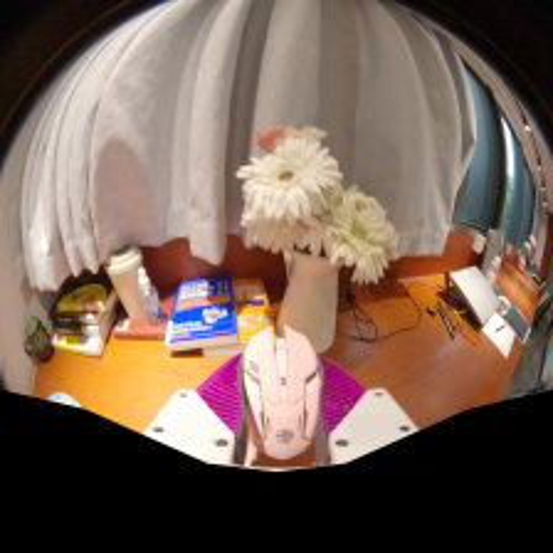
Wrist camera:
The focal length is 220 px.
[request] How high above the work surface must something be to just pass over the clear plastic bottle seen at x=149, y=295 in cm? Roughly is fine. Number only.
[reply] 15
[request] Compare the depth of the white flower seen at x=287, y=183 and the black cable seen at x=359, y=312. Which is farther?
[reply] black cable
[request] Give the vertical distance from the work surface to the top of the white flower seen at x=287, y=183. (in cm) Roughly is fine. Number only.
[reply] 36
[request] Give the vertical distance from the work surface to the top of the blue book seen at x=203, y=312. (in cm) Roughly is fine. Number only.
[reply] 6
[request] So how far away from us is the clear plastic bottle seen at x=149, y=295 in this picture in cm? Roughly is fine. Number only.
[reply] 37
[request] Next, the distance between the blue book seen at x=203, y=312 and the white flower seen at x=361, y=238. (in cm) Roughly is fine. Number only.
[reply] 33
